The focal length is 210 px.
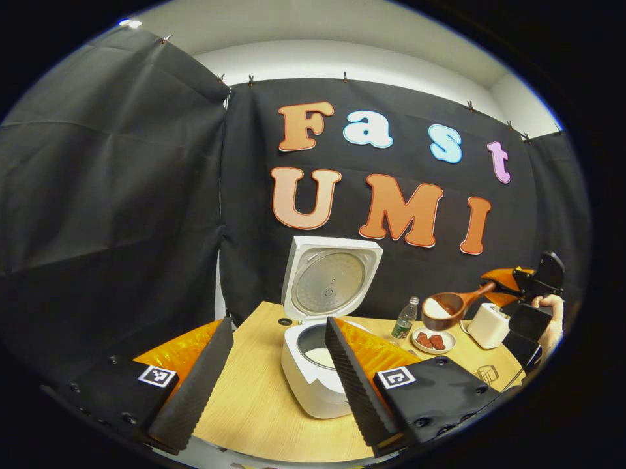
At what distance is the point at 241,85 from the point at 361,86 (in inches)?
26.51

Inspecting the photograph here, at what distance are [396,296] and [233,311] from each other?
35.66 inches

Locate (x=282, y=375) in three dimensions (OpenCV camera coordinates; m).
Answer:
(-0.063, 0.427, 0.432)

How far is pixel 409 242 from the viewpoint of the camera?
0.867 m

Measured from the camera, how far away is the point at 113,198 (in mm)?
390

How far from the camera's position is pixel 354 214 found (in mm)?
894

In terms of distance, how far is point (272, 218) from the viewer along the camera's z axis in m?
0.983

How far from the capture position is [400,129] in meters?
0.815

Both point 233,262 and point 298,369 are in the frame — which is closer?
point 298,369

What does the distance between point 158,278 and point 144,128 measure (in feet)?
2.091

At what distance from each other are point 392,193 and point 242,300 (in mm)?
1003

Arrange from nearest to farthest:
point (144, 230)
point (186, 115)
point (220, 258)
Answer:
point (144, 230) < point (186, 115) < point (220, 258)

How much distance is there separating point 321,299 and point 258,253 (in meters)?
0.611

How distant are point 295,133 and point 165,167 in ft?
2.010

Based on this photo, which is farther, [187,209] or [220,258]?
[220,258]

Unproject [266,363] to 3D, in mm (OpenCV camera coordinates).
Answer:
(-115, 419, 475)

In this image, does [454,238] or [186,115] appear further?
[454,238]

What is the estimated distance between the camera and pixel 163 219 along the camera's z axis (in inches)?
24.54

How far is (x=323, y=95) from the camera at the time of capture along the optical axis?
2.768ft

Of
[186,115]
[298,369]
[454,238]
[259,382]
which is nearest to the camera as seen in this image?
[298,369]

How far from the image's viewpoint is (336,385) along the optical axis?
0.249 meters

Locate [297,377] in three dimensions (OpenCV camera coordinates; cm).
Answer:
(-1.6, 32.3, 32.3)

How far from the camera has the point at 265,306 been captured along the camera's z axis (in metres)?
0.863
